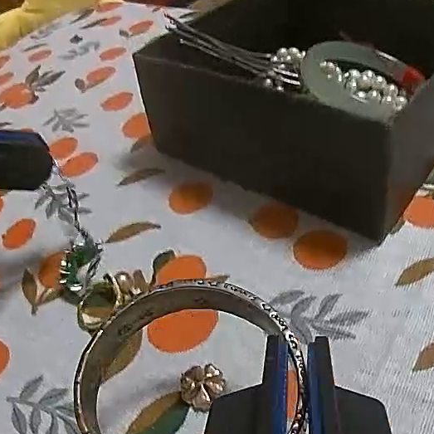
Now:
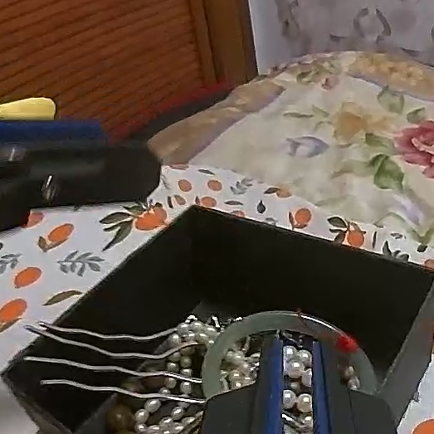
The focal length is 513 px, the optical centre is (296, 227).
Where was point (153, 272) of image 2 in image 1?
[253, 16]
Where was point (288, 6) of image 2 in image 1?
out of view
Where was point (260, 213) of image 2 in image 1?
hidden
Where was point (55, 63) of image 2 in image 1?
out of view
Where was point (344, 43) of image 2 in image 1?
out of view
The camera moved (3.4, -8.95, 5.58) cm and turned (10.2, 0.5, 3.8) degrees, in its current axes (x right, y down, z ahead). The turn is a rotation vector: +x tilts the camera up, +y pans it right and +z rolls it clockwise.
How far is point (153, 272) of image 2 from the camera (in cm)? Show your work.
Match in image 1: (253, 16)
Lens distortion: too large to triangulate
Depth by eye ~ 23.4 cm
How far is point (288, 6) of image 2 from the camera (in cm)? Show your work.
Match in image 1: out of view, so can't triangulate
Depth by eye ~ 211.5 cm
